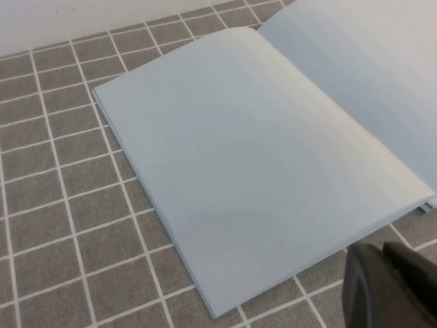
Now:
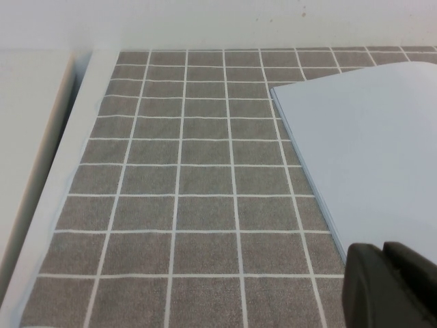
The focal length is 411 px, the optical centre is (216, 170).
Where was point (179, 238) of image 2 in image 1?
[24, 307]
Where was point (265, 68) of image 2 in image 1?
[82, 64]
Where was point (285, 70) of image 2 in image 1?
[103, 62]
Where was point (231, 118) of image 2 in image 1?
[54, 139]
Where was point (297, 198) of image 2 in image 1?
[137, 217]
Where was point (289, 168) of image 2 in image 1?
[126, 183]
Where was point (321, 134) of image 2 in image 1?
[151, 134]
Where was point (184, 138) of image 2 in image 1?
[5, 180]
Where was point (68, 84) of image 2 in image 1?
out of view
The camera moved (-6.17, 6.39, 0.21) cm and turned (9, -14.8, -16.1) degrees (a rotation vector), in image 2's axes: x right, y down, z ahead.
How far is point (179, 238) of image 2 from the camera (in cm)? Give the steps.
Same point in image 1: (24, 307)
Lens distortion: small
Corrected for the turn = (24, 307) rotated by (-9, 14.8, 16.1) degrees = (97, 322)
Parallax in y = 322 - 238 = 84 px
Pixels from centre = 322 - 170 = 152 px
Depth = (focal length * move down - pixels from centre * move ahead) / parallax = (411 * 6.39 - 152 * 0.21) / 84 = (2626.29 - 31.92) / 84 = 2594.37 / 84 = 30.9 cm
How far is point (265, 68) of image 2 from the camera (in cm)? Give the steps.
Same point in image 1: (82, 64)
Lens distortion: small
Corrected for the turn = (82, 64) rotated by (-9, 14.8, 16.1) degrees = (217, 117)
Parallax in y = 117 - 68 = 49 px
Pixels from centre = 117 - 170 = -53 px
Depth = (focal length * move down - pixels from centre * move ahead) / parallax = (411 * 6.39 - (-53) * 0.21) / 49 = (2626.29 - (-11.13)) / 49 = 2637.42 / 49 = 53.8 cm
